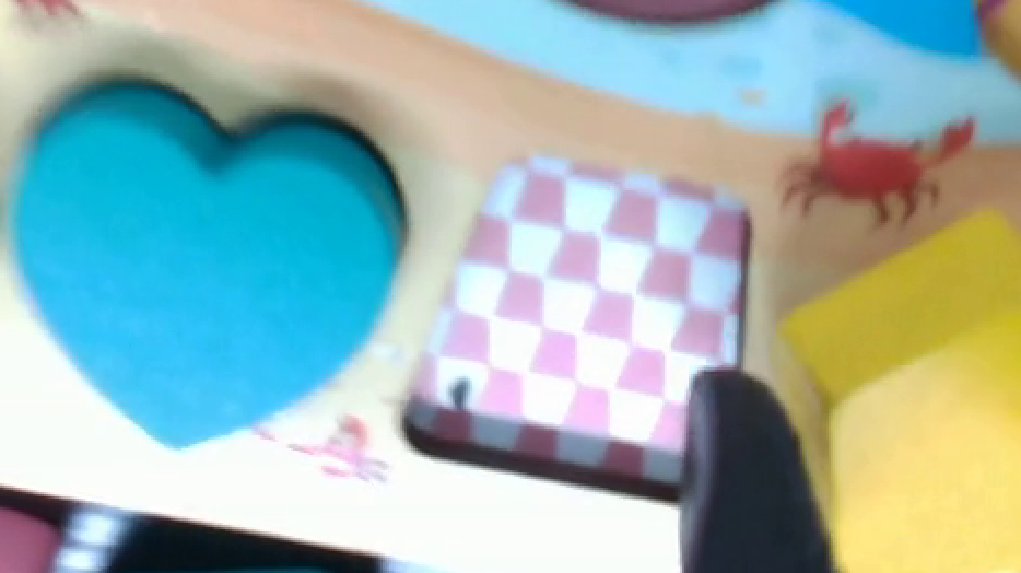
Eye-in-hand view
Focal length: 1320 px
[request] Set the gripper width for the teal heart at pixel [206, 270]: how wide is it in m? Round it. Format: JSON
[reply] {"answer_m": 0.03}
